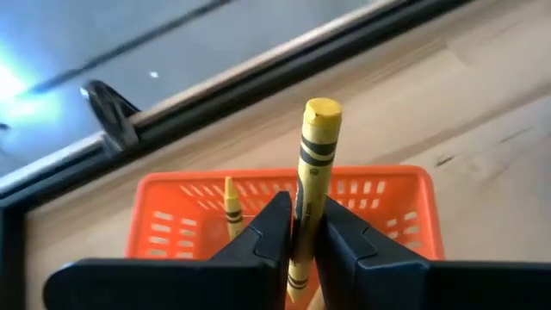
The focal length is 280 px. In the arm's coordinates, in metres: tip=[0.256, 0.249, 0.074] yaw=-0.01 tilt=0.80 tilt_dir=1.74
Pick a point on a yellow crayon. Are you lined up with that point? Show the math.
Yellow crayon: at (315, 147)
Where the gripper would land if lowered vertically: (303, 206)
Error right in the image ≈ 0.007 m
Error up in the image ≈ 0.001 m
Image right, in the arm's axes = (cos(yaw), sin(yaw)) = (cos(-0.01), sin(-0.01)) = (1.000, -0.010)
Image up, in the arm's axes = (-sin(yaw), cos(yaw)) = (0.010, 1.000)
Move = error right × image right + error up × image up = 0.007 × (1.000, -0.010) + 0.001 × (0.010, 1.000) = (0.007, 0.001) m
New position = tip + move = (0.256, 0.249) + (0.007, 0.001) = (0.263, 0.250) m
Distance to move = √(0.007² + 0.001²) = 0.007 m
Lined up (within 0.02 m)? 0.007 < 0.02, so yes
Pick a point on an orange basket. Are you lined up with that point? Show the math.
Orange basket: at (173, 214)
Where the gripper would land if lowered vertically: (303, 206)
Error right in the image ≈ -0.085 m
Error up in the image ≈ 0.011 m, after correcting for the viewing angle (in raw pixels, the point is below the landing spot)
Image right, in the arm's axes = (cos(yaw), sin(yaw)) = (cos(-0.01), sin(-0.01)) = (1.000, -0.010)
Image up, in the arm's axes = (-sin(yaw), cos(yaw)) = (0.010, 1.000)
Move = error right × image right + error up × image up = -0.085 × (1.000, -0.010) + 0.011 × (0.010, 1.000) = (-0.085, 0.012) m
New position = tip + move = (0.256, 0.249) + (-0.085, 0.012) = (0.171, 0.261) m
Distance to move = √((-0.085)² + 0.012²) = 0.086 m
Lined up (within 0.02 m)? 0.086 ≥ 0.02, so no
